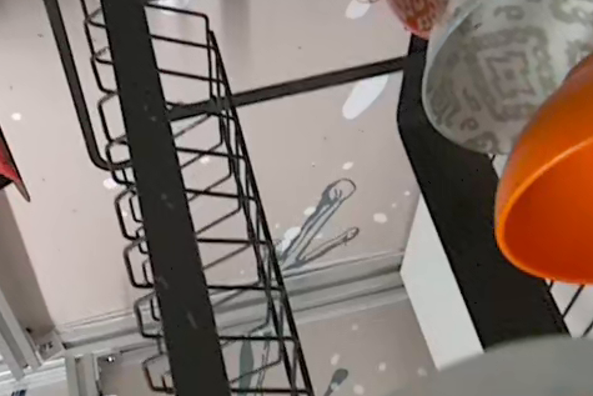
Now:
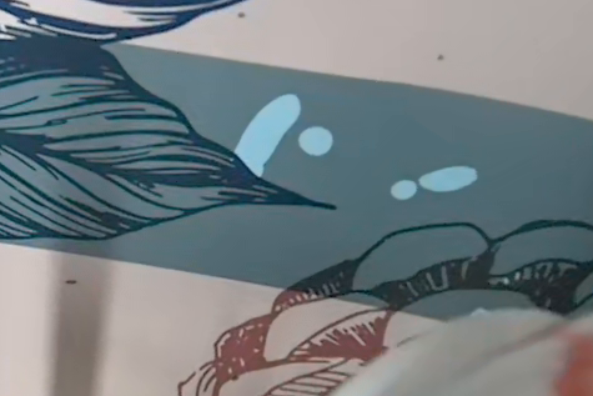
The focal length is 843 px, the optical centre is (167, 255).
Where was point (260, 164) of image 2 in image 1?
out of view
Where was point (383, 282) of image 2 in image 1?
out of view
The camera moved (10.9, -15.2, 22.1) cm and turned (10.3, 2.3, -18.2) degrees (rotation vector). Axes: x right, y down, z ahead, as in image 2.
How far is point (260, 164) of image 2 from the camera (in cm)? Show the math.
In image 1: out of view, so can't triangulate
Estimated depth ~ 25.7 cm
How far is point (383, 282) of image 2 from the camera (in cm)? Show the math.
In image 1: out of view, so can't triangulate
Estimated depth ~ 28.7 cm
